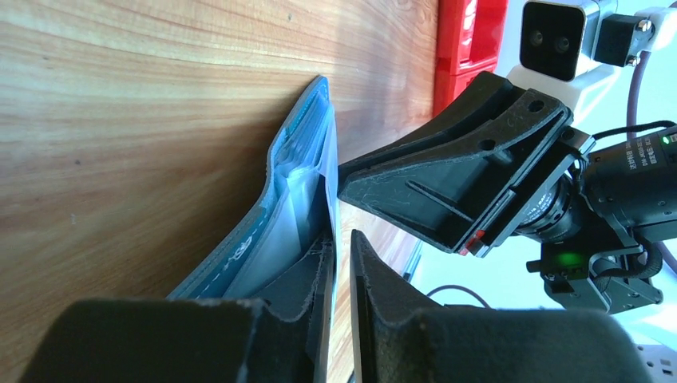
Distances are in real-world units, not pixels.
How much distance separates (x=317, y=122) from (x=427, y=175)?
74mm

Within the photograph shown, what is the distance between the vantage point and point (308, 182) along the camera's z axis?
0.404 ft

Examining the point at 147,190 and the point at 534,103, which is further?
the point at 534,103

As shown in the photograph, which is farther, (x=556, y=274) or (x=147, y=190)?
(x=556, y=274)

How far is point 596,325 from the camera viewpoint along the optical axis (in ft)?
0.10

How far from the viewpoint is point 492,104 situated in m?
0.20

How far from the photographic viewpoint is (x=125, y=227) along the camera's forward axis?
8.5 cm

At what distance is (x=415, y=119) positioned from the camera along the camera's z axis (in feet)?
1.38

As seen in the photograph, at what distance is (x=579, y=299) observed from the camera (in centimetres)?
26.4

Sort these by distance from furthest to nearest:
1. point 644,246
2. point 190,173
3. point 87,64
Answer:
1. point 644,246
2. point 190,173
3. point 87,64

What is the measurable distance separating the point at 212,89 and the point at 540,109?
6.42 inches

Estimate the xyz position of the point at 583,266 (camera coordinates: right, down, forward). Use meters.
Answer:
(0.177, 0.053, 0.253)

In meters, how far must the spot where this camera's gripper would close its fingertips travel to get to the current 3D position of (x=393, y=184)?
0.05

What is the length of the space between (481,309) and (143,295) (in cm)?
9.3

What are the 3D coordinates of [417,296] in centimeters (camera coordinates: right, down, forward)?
(1.7, 2.3, 7.9)

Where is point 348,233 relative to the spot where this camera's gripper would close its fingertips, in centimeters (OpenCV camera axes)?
(0.4, 1.1, 10.7)

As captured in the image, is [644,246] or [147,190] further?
[644,246]

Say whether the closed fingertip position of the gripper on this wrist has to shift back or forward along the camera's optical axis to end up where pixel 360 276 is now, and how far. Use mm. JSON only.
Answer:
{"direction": "back", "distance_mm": 57}

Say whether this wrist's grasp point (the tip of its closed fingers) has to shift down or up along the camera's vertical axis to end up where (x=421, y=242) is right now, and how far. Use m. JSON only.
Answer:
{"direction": "down", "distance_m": 0.089}

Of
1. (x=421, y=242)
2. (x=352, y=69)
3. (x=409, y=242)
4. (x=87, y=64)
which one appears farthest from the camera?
(x=421, y=242)

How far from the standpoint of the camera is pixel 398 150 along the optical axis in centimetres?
19.0

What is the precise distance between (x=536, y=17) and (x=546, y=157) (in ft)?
0.27

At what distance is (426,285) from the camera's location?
2.704ft

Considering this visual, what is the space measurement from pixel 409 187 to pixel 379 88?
4.19 inches

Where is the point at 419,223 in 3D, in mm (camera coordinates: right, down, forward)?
(43, 16, 201)

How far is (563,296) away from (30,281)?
316 millimetres

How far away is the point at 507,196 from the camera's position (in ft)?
0.63
